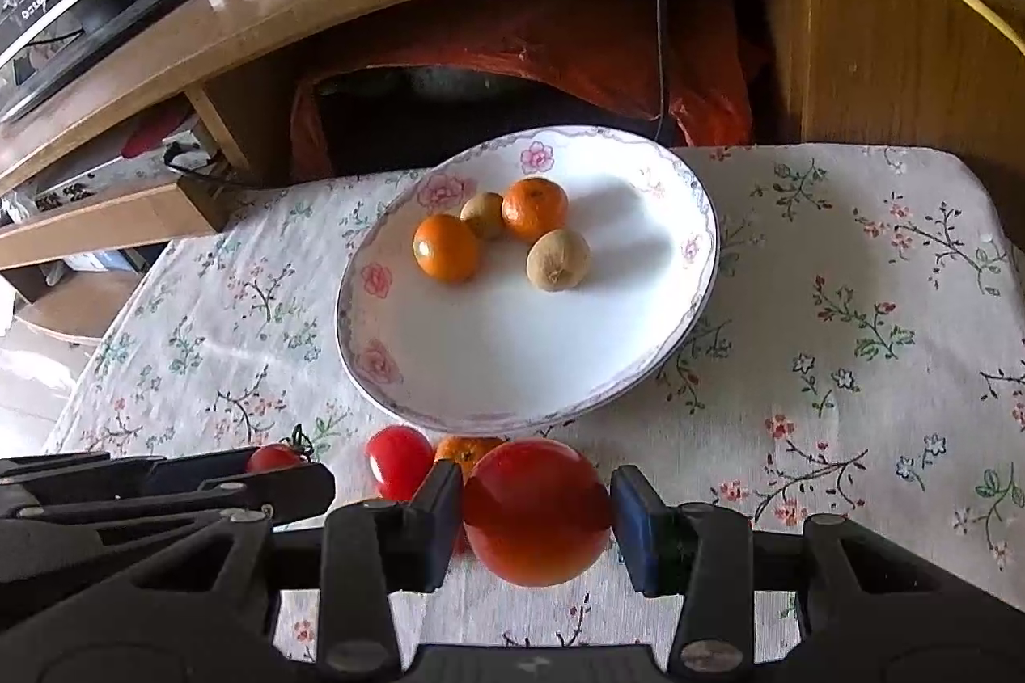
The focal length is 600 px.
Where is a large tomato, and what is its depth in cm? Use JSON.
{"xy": [535, 500], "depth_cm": 13.3}
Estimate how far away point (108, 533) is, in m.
0.11
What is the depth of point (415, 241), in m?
0.30
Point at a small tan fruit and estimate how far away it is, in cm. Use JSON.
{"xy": [561, 255], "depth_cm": 27.1}
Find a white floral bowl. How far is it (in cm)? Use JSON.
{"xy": [494, 354], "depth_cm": 27.9}
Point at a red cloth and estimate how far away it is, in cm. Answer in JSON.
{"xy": [570, 26], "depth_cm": 38.2}
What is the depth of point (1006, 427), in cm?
18.2
